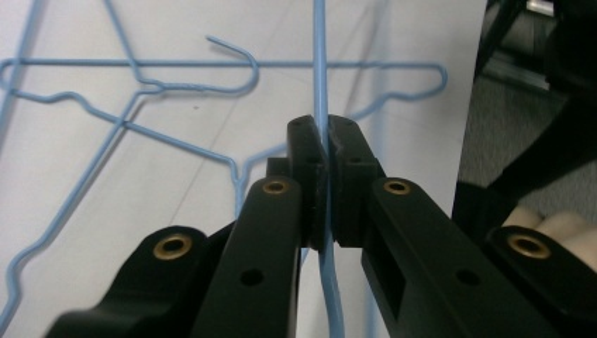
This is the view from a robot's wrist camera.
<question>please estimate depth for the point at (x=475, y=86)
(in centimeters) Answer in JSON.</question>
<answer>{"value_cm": 95.5}</answer>
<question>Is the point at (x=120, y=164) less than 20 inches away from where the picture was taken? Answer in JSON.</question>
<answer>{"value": true}</answer>
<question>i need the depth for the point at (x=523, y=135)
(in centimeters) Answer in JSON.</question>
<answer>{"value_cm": 90.5}</answer>
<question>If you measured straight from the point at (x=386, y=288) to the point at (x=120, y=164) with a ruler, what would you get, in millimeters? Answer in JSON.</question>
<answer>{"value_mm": 227}</answer>
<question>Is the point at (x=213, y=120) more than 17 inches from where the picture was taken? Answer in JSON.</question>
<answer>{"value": false}</answer>
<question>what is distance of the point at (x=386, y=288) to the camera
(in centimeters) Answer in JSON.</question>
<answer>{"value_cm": 7.4}</answer>
